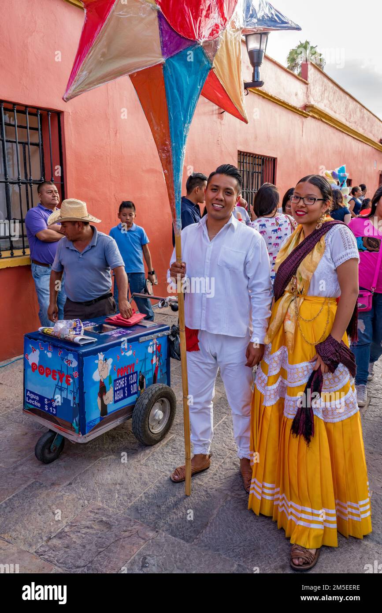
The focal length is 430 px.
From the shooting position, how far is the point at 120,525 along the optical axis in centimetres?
251

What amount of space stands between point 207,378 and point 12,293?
10.5ft

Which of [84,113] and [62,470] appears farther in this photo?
[84,113]

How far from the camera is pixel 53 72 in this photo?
16.9ft

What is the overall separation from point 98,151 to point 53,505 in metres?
4.70

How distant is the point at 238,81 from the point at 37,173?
370cm

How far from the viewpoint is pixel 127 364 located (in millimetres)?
3146

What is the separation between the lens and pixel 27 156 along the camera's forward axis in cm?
559

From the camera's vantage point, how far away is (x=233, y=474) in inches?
117

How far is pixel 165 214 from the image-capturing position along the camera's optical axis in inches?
291

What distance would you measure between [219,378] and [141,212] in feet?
10.7

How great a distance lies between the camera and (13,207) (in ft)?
18.5

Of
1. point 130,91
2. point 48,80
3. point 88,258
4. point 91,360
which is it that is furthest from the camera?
point 130,91

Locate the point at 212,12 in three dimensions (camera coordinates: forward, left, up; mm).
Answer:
(2324, -115, 1590)

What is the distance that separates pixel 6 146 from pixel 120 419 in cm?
403

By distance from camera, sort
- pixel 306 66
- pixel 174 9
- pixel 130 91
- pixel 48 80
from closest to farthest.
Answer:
pixel 174 9 < pixel 48 80 < pixel 130 91 < pixel 306 66

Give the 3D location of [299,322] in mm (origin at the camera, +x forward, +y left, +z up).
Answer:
(2338, -590, -85)

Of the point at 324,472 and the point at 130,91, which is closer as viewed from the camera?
the point at 324,472

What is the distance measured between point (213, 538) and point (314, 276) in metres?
1.55

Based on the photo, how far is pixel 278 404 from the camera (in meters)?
2.45

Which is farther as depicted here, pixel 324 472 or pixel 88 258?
pixel 88 258

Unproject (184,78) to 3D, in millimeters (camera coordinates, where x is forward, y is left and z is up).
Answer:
(2426, 37, 1286)

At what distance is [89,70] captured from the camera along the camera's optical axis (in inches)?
87.2
